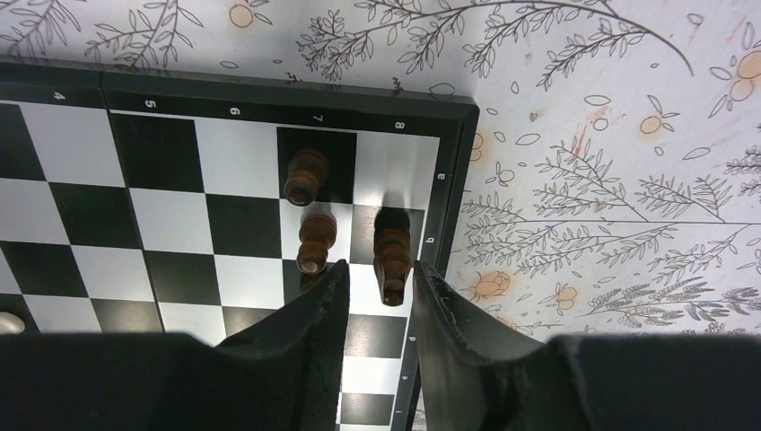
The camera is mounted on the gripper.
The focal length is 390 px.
The left/right gap between the gripper fingers and the chessboard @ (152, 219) measures 101 millimetres left.
The left/right gap between the gripper fingers and the dark brown pawn @ (308, 165) measures 28 millimetres left.
The approach depth from the fingertips to the chessboard is about 27 millimetres.
